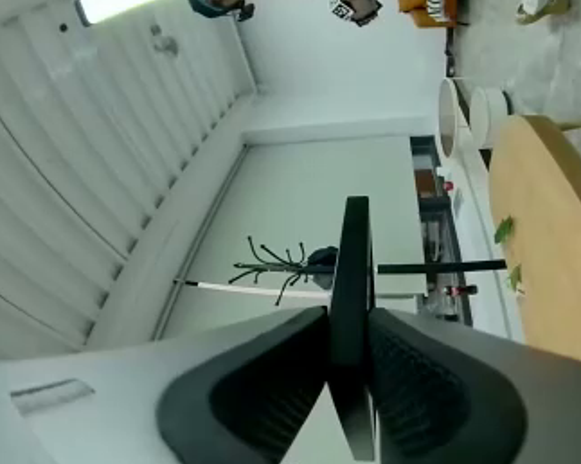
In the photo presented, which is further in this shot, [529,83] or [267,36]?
[267,36]

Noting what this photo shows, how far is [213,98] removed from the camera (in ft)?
10.63

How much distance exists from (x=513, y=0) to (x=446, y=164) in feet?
4.69

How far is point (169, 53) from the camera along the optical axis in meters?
2.00

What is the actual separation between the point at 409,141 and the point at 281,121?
5.084 feet

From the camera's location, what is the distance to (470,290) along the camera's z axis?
4.832 feet

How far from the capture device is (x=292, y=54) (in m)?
3.21

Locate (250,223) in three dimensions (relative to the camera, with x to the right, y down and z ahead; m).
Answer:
(-0.369, -0.072, 2.582)

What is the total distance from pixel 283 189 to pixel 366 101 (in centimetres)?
147.9

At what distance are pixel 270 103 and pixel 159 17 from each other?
1.79 meters

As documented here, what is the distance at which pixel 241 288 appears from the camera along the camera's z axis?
216.4cm

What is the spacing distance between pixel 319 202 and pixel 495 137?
1583 mm

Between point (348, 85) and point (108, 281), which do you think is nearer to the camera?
point (108, 281)

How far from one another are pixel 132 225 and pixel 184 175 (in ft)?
2.56

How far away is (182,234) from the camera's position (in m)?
2.54

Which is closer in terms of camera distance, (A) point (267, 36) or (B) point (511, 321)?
(B) point (511, 321)

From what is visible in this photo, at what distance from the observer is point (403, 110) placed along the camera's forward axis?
257.5cm

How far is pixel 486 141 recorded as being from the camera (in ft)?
5.08

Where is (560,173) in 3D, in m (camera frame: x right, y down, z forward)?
(0.686, -0.126, 0.475)

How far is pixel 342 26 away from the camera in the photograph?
2710mm

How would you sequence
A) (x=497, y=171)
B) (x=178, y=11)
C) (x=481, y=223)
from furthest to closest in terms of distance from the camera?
(x=178, y=11) > (x=481, y=223) > (x=497, y=171)

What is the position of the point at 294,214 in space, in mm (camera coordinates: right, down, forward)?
(30, -153, 2485)

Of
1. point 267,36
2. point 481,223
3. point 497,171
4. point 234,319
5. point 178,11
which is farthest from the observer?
point 267,36
